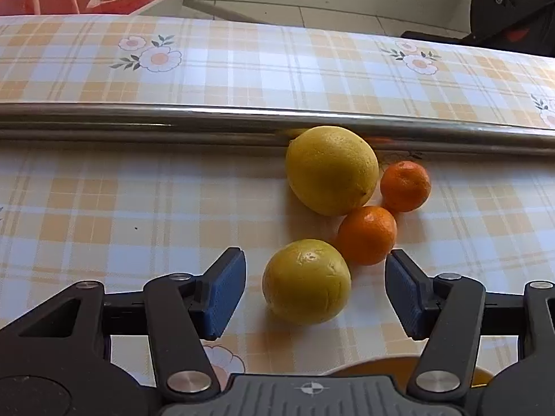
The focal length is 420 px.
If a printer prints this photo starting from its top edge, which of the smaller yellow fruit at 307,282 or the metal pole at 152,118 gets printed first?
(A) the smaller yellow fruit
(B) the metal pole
B
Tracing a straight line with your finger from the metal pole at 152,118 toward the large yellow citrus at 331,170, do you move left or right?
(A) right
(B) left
A
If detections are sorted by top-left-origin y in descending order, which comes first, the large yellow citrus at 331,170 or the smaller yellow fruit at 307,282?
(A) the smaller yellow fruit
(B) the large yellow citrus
A
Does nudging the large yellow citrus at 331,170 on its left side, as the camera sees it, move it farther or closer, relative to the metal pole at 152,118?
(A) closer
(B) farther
B
